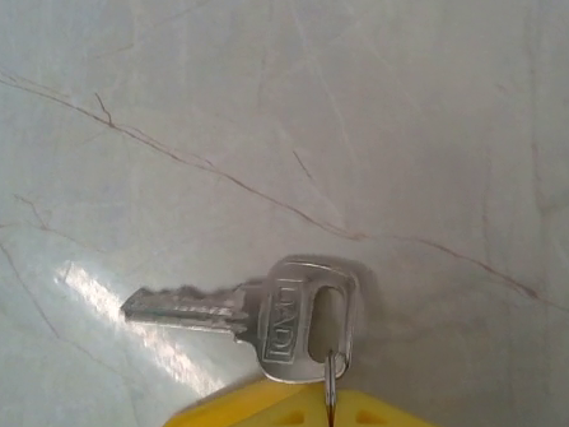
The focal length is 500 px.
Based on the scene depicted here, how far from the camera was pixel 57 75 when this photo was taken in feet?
0.385

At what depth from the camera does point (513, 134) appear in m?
0.094

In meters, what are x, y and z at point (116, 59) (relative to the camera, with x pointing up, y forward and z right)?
(0.034, 0.114, -0.037)

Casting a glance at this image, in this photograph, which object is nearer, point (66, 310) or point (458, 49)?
point (458, 49)

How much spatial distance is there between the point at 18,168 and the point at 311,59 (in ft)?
0.238

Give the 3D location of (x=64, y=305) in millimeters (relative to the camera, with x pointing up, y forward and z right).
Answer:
(-21, 119, -51)

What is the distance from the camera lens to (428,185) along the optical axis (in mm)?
98

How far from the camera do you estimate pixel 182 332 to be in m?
0.112

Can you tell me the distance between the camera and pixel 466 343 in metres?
0.097

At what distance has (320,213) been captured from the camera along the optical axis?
10.3 cm

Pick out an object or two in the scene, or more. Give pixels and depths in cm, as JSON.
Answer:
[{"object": "key", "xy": [246, 312], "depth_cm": 10.7}]

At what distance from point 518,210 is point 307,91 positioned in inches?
1.91

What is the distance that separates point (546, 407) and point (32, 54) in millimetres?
134

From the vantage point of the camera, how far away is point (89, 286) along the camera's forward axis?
0.384ft

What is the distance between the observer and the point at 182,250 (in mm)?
111

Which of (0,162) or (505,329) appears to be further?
(0,162)

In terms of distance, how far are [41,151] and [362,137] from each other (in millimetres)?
74
